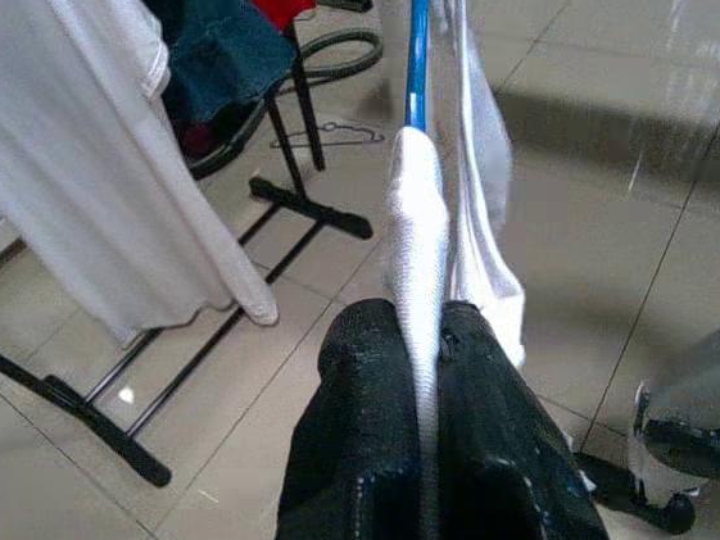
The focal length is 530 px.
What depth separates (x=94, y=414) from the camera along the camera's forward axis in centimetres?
99.9

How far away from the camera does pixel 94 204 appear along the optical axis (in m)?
0.870

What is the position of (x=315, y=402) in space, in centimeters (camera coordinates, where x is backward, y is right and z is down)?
(-6.8, -0.6, 1.8)

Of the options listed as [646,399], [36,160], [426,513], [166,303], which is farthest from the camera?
[166,303]

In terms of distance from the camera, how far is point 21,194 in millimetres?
813

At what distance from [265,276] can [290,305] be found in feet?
0.351

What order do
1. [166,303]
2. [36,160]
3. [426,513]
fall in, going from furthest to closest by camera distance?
1. [166,303]
2. [36,160]
3. [426,513]

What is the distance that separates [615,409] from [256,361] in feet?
2.216

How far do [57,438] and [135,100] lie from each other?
0.705m

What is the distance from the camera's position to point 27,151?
2.556ft

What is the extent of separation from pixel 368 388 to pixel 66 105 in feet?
2.688

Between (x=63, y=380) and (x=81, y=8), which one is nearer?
(x=81, y=8)

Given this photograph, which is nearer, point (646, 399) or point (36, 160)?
point (646, 399)

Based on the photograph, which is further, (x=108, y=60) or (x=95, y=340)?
(x=95, y=340)

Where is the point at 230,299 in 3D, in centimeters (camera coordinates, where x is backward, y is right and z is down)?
(-108.9, -27.1, 6.3)

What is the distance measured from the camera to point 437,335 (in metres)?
0.076

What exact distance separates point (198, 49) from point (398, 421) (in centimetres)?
85.5

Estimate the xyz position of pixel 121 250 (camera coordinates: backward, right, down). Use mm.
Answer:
(-945, -433, -34)

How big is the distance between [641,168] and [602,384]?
577 mm

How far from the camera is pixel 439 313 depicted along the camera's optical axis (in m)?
0.078

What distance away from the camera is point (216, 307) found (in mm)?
1118

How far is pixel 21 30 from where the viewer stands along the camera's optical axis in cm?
64.8

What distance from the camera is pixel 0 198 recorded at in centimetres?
80.2
